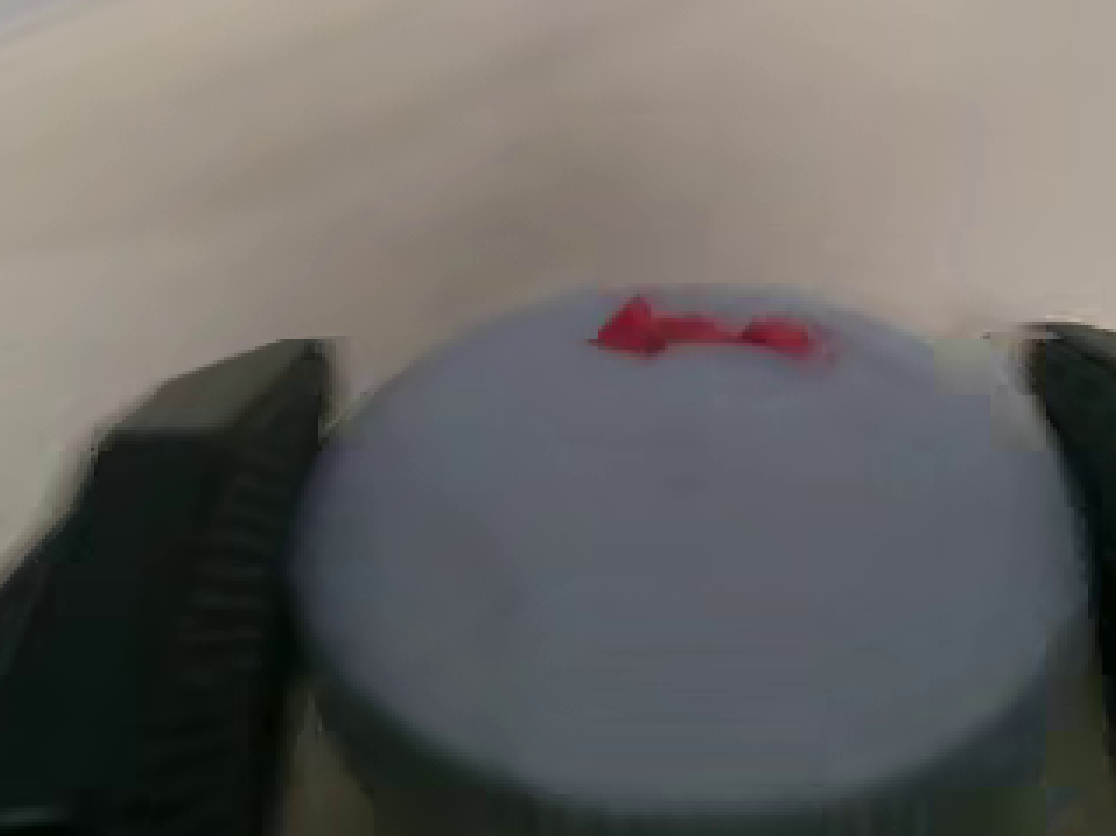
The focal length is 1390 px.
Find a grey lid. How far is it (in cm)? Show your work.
Location: (687, 564)
Endpoints: (302, 605), (1086, 605)
Size in pixels = 1086 - 302 = 784 px
Real size ≈ 4.5 cm
Depth = focal length · real size / size in pixels = 1390 · 4.5 / 784 = 8.0 cm
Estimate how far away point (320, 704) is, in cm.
8.0
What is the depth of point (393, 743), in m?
0.074
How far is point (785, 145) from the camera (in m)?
0.133
